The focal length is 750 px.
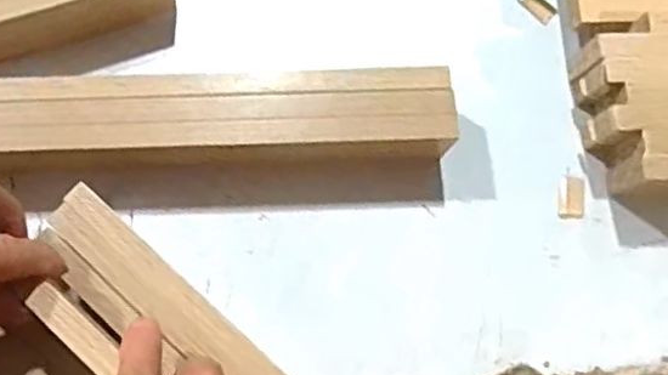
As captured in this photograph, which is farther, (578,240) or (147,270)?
(578,240)

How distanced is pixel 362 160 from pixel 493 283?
0.112 meters

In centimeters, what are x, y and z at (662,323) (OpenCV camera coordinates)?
(19.6, 8.2, 48.7)

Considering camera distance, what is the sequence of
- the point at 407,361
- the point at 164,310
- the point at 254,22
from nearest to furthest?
the point at 164,310, the point at 407,361, the point at 254,22

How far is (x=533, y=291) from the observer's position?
0.480 meters

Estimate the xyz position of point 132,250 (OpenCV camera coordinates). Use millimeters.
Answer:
(-113, 36, 409)

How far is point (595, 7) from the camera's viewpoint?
504mm

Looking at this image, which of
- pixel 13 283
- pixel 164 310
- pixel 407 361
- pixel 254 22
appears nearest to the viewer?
pixel 13 283

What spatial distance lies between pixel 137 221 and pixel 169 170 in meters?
0.048

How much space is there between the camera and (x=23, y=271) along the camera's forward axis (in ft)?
1.146

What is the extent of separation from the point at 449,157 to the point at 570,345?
0.444ft

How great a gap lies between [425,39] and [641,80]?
0.137m

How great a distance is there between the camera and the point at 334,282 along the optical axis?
474 millimetres

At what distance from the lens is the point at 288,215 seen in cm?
48.1

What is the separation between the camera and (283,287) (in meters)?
0.472

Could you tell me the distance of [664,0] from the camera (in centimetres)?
50.8

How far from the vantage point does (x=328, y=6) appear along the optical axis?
52.6 cm

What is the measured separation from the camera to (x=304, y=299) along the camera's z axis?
0.471 meters

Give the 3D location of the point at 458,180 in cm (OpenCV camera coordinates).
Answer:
(7.8, -0.5, 49.7)

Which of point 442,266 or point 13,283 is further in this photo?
point 442,266

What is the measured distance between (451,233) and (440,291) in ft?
0.123

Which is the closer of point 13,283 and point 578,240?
point 13,283

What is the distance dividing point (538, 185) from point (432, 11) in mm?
142
